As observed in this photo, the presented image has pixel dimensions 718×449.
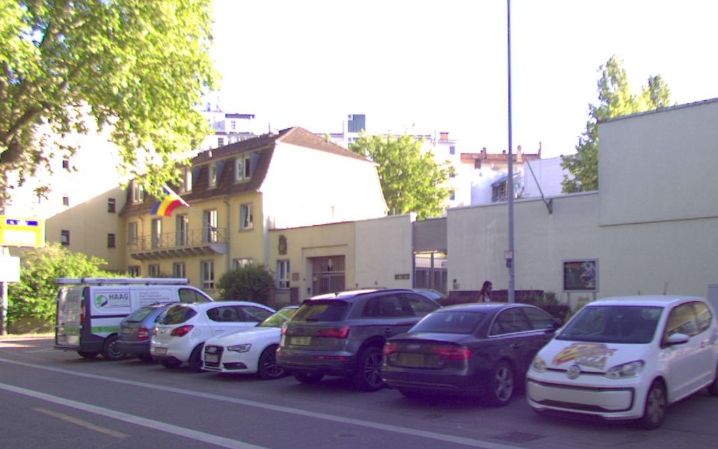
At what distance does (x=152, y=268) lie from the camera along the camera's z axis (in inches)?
1912

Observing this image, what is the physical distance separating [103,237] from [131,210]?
2824mm

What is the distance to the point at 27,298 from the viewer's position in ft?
99.0

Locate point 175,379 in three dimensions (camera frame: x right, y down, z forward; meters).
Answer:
(-3.69, 3.07, 13.42)

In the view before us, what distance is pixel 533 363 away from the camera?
804 centimetres

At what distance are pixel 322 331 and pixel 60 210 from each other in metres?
43.9

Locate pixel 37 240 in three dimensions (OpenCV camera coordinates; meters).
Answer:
(-13.98, 0.77, 30.16)

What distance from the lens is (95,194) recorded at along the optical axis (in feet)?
169

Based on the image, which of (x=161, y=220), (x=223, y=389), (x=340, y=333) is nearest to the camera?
(x=340, y=333)

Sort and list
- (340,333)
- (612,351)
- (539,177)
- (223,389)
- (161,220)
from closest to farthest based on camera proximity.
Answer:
1. (612,351)
2. (340,333)
3. (223,389)
4. (161,220)
5. (539,177)

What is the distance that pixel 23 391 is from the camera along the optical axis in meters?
11.7

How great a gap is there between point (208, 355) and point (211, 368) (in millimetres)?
324

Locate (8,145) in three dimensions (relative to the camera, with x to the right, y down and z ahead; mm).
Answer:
(-16771, -3584, 33701)

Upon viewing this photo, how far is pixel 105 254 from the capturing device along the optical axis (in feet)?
169

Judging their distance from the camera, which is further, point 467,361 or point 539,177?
point 539,177

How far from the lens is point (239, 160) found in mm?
41972

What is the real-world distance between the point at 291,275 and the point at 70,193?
839 inches

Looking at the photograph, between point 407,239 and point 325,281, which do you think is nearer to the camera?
point 407,239

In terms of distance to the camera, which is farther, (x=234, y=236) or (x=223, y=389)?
(x=234, y=236)

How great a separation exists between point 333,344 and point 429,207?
3925 cm

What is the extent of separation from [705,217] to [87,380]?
1904cm

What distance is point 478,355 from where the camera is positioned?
8.71 metres

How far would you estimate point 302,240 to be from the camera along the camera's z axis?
1471 inches
